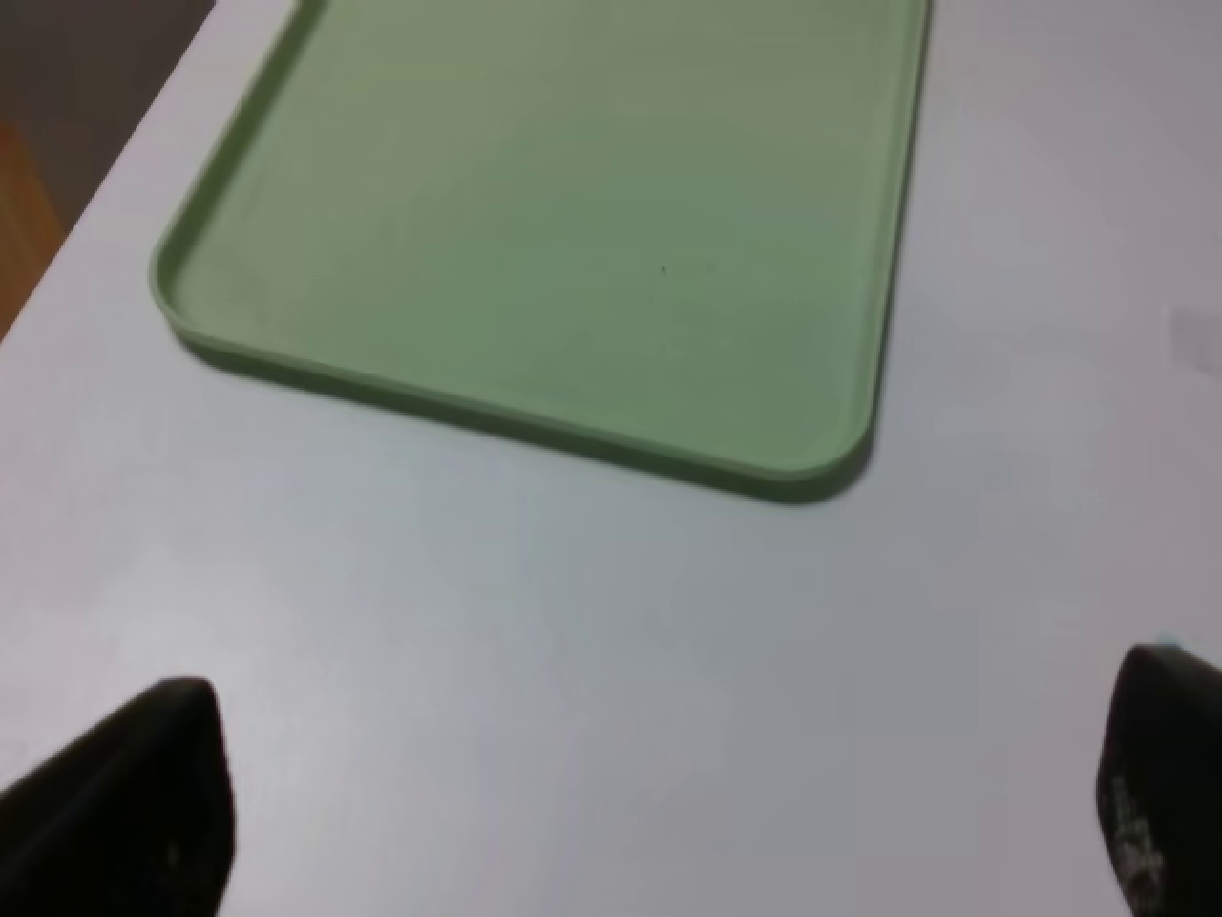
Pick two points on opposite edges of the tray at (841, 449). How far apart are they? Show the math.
Physical size ≈ 26.7 cm
Edges: (212, 159), (895, 255)
Size in pixels = √((895 − 212)² + (255 − 159)²) = 690 px
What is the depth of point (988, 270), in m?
0.462
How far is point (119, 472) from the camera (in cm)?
38.5
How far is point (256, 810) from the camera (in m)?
0.333
